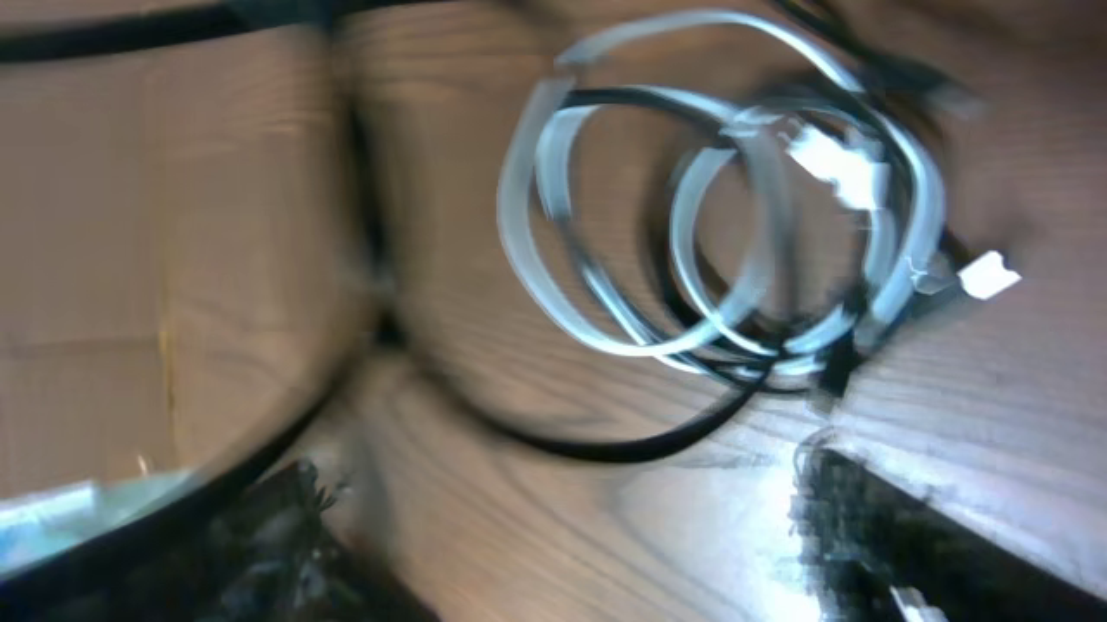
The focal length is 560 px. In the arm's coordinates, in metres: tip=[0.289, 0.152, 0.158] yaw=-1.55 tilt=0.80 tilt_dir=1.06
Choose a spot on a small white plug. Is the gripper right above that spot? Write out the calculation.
Small white plug: pixel (991, 273)
Where the gripper would land: (833, 380)
Error right in the picture ≈ 0.048 m
Error up in the picture ≈ 0.041 m
Picture right, in the arm's axes = (cos(yaw), sin(yaw)) = (cos(-1.55), sin(-1.55)) = (0.021, -1.000)
Picture up, in the arm's axes = (-sin(yaw), cos(yaw)) = (1.000, 0.021)
Move = error right × picture right + error up × picture up = 0.048 × (0.021, -1.000) + 0.041 × (1.000, 0.021) = (0.042, -0.047) m
Goal = tip + move = (0.289, 0.152) + (0.042, -0.047) = (0.331, 0.105) m
Length of the move = √(0.042² + (-0.047)²) = 0.063 m
Lined up (within 0.02 m)? 0.063 ≥ 0.02, so no
